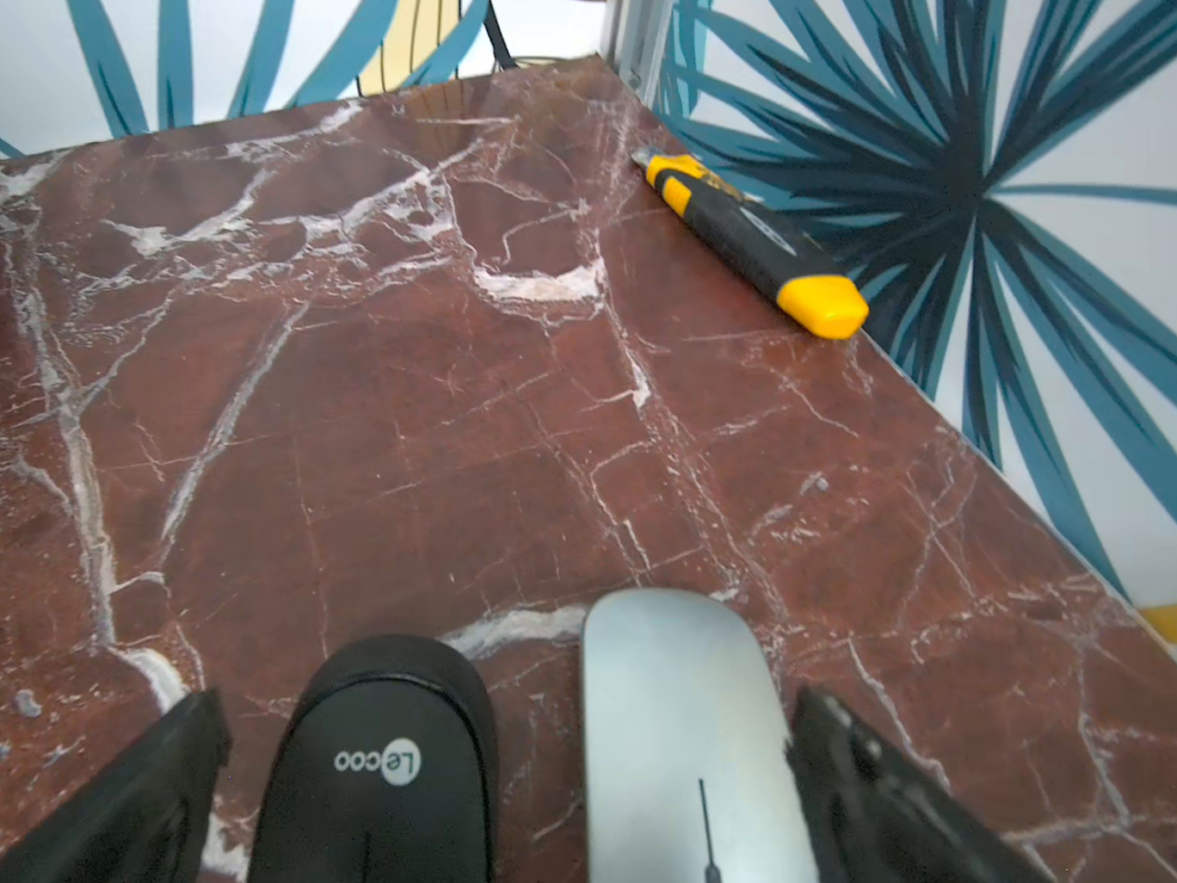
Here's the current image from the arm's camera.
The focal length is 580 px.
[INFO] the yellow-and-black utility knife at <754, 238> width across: 3.3 cm.
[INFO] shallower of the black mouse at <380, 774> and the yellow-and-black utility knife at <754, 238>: The black mouse.
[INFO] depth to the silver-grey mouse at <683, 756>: 15.2 cm.
